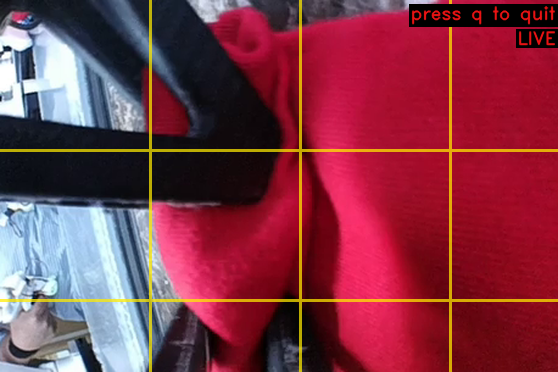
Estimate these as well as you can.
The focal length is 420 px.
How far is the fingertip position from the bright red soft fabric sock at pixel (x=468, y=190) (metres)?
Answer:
0.05 meters.
